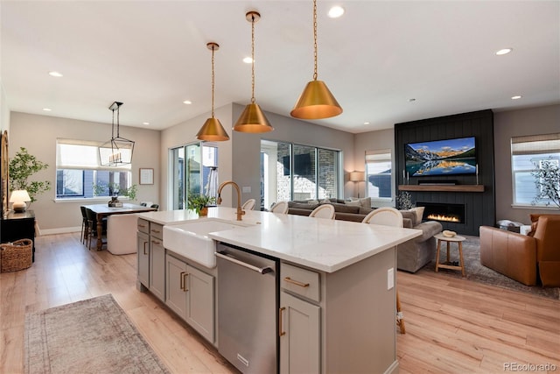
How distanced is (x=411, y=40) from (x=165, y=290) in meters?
3.79

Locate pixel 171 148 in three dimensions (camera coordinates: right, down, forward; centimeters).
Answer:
(-314, -112, 775)

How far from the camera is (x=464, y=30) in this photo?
2.90m

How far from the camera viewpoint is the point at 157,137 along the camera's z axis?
8242mm

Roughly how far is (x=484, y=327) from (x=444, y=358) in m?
0.72

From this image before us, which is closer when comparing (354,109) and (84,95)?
(84,95)

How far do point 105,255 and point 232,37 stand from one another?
415 cm

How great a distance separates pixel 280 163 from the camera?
269 inches

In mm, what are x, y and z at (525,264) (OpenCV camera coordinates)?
(2937, 932, 3191)

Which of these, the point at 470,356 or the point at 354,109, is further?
the point at 354,109

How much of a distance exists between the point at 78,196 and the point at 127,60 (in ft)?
16.8

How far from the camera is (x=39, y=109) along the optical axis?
5.85 meters

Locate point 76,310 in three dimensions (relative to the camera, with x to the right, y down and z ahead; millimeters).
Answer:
(-2031, 1232, 2662)

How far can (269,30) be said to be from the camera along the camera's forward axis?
286cm

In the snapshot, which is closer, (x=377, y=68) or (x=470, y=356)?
(x=470, y=356)

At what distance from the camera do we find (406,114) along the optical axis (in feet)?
21.7

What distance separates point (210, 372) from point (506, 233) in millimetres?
3893

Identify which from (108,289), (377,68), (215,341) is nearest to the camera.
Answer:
(215,341)

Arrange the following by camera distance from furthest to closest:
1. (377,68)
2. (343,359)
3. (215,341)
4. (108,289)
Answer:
(377,68)
(108,289)
(215,341)
(343,359)

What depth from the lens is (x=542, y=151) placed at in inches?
233

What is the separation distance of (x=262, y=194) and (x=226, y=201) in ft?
3.31

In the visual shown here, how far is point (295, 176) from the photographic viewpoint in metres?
7.06

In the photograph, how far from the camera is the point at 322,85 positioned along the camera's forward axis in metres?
1.90
